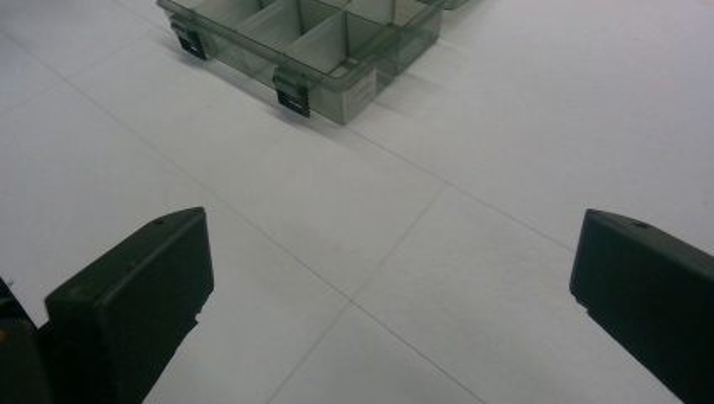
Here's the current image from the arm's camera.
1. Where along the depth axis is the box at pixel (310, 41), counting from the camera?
Its depth is about 24.9 centimeters.
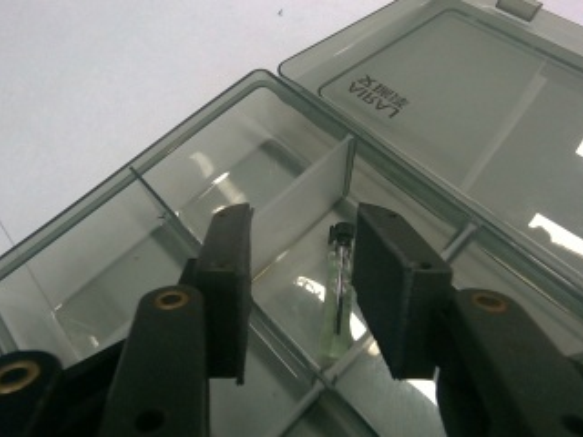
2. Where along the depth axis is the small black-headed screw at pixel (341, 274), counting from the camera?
Its depth is about 15.5 centimeters.
